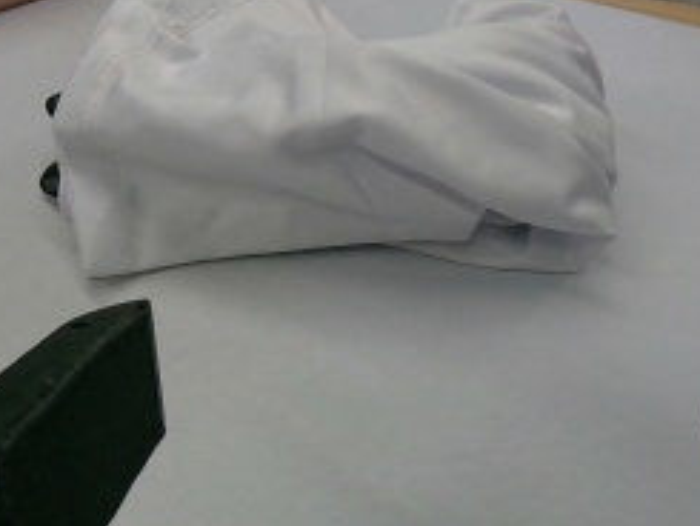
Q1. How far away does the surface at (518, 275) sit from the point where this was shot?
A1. 8.1 in

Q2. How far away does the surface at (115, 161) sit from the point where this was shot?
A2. 7.8 in

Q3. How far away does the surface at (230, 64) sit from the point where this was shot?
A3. 7.6 in

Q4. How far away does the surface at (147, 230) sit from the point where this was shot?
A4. 8.3 in

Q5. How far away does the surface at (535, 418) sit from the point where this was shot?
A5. 6.5 in

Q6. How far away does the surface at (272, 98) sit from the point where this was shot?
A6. 7.0 in

